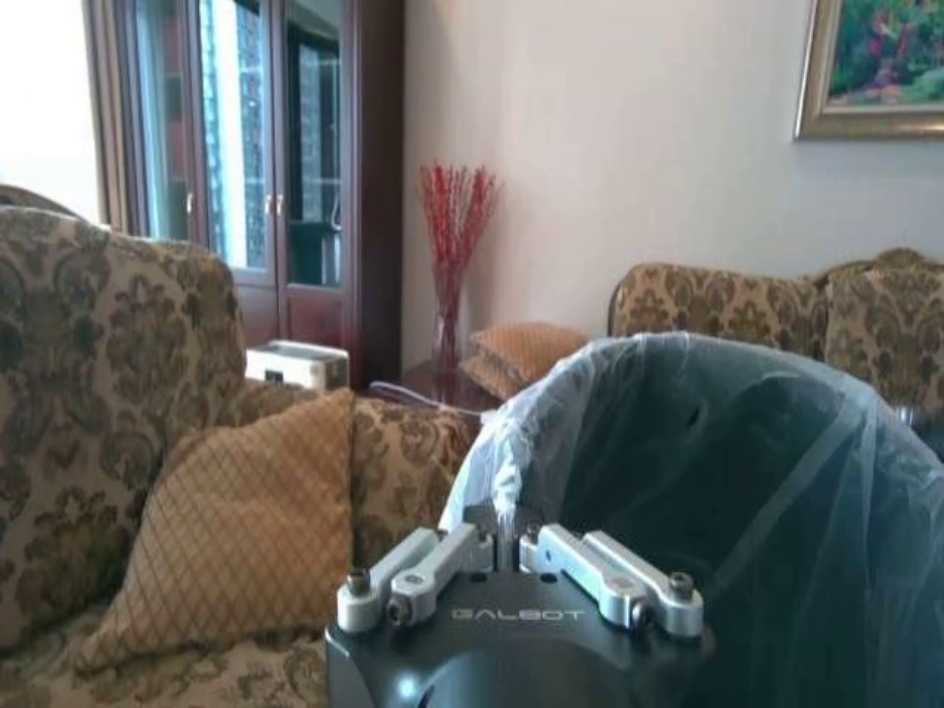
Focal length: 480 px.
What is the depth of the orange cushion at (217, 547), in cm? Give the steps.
Actual span: about 39.3 cm
Edges: (197, 434), (234, 640)
Apparent span = sqrt((234 - 197)^2 + (640 - 434)^2) = 209 px
Distance = focal length * actual span / apparent span = 480 * 39.3 / 209 = 90.3 cm
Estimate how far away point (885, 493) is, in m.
0.237
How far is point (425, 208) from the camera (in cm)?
230.4
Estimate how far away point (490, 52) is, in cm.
234.7
